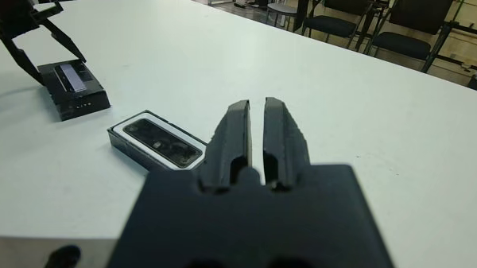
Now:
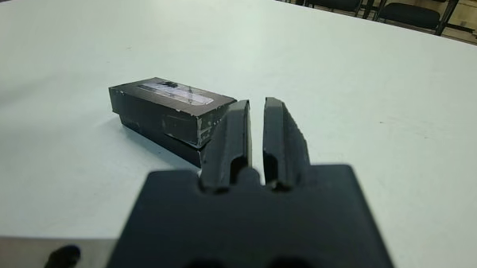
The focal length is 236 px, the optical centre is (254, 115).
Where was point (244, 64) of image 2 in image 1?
[237, 90]
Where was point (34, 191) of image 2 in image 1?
[23, 209]
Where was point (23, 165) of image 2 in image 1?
[14, 182]
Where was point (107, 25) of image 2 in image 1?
[108, 41]
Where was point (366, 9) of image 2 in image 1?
[361, 36]
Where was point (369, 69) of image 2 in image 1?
[355, 103]
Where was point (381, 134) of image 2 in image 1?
[361, 169]
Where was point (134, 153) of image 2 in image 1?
[123, 177]
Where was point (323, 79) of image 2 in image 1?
[312, 111]
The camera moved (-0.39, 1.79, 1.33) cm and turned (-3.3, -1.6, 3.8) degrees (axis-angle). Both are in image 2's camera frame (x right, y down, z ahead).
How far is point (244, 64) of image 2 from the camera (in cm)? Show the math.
Same point in image 1: (237, 90)
Lens distortion: small
With the camera's turn undone = (237, 90) rotated by (3.3, 1.6, -3.8) degrees = (241, 77)
Disparity in y = 77 - 64 = 13 px
Pixels from centre = 77 - 115 = -38 px
Depth = (focal length * move down - pixels from centre * move ahead) / disparity = (236 * 1.79 - (-38) * 1.33) / 13 = (422.44 - (-50.54)) / 13 = 472.98 / 13 = 36.4 cm
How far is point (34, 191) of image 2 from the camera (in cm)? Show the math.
Same point in image 1: (23, 209)
Lens distortion: too large to triangulate
Depth ~ 18.1 cm
